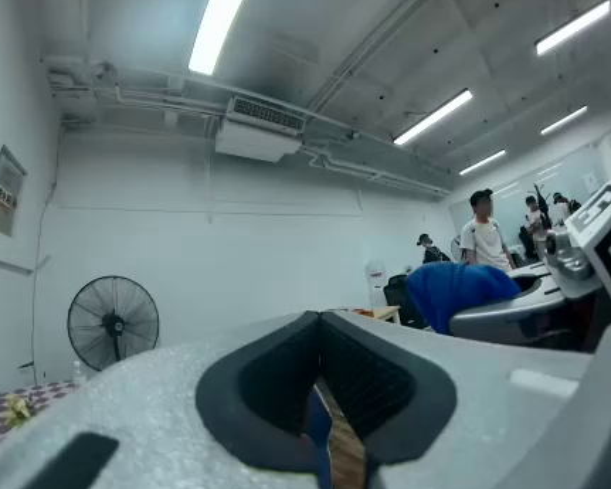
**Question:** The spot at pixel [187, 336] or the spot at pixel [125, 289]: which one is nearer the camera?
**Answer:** the spot at pixel [125, 289]

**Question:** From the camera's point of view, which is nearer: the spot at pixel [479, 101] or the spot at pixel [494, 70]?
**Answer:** the spot at pixel [494, 70]

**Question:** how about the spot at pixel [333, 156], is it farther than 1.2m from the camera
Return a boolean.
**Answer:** true

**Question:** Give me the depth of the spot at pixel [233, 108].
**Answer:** approximately 1.69m

